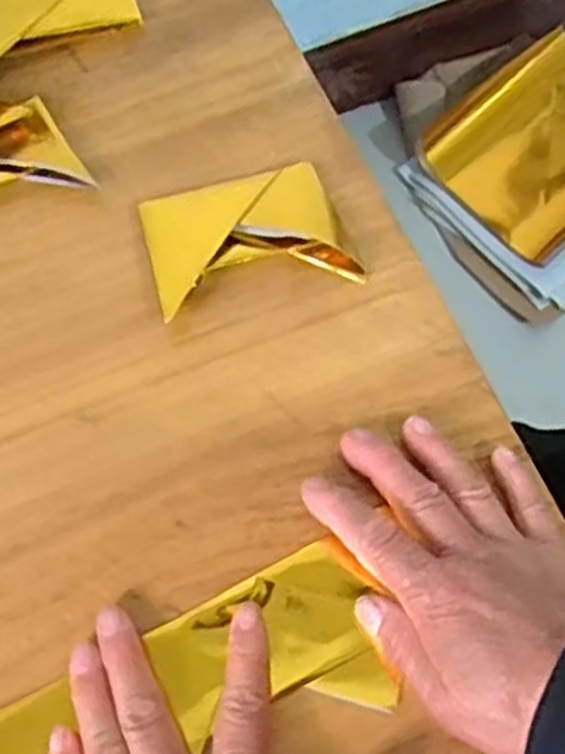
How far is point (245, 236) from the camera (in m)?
0.443
